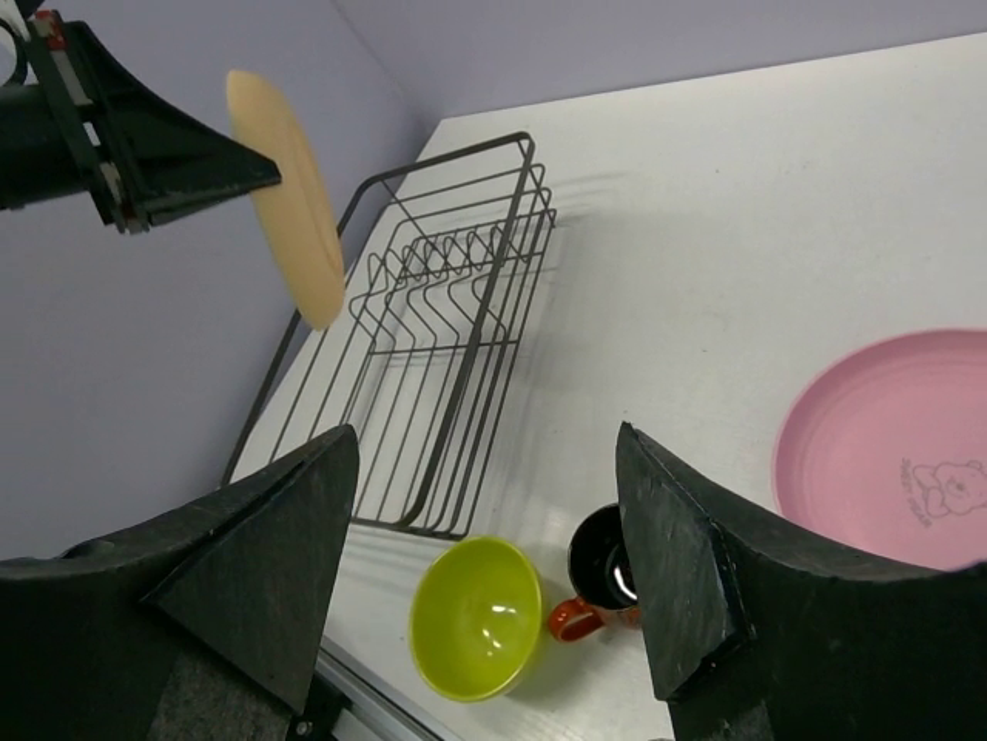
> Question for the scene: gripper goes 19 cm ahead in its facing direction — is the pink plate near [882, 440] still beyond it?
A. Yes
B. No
B.
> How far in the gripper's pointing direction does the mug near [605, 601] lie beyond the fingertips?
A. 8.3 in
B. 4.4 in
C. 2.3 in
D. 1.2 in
C.
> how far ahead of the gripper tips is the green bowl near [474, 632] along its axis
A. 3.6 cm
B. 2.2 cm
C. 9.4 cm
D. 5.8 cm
D.
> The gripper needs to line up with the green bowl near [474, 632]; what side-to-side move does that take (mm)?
Left 19 mm.
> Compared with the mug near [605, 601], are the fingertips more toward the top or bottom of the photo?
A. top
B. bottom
A.
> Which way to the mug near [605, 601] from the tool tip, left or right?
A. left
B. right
B.
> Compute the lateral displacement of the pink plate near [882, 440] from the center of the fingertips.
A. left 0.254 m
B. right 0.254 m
B.
